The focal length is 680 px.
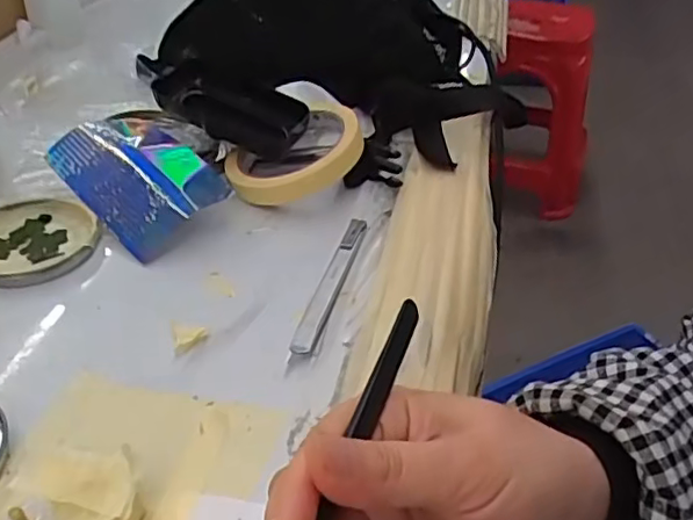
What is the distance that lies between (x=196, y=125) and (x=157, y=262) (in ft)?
0.413

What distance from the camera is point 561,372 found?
132.2cm

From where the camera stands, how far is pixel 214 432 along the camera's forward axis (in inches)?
12.27

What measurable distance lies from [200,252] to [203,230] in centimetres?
2.1

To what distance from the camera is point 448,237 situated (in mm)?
433

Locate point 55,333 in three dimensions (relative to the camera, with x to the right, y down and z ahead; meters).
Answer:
(-0.155, 0.040, 0.362)

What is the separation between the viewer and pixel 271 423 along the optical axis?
12.51 inches

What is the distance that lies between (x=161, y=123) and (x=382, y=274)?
0.697ft

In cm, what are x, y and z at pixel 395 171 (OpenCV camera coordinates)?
(3.5, -6.2, 48.2)

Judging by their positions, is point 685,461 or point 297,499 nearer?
point 297,499

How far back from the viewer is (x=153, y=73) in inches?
24.21

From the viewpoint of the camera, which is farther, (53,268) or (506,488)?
(53,268)

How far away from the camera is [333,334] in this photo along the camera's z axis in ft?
1.195

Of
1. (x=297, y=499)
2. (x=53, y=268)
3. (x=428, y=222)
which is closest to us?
(x=297, y=499)

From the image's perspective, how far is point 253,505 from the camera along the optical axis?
0.279 metres

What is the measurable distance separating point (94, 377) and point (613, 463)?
0.800ft

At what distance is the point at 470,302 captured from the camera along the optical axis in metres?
0.390

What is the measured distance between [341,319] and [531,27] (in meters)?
1.614

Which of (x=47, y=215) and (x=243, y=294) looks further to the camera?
(x=47, y=215)

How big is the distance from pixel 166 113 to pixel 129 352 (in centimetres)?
22.1

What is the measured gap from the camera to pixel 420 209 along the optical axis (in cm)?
45.5

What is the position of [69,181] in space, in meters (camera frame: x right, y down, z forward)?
(-0.184, -0.051, 0.457)

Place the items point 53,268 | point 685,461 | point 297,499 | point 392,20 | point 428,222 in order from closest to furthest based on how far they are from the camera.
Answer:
1. point 297,499
2. point 685,461
3. point 53,268
4. point 428,222
5. point 392,20
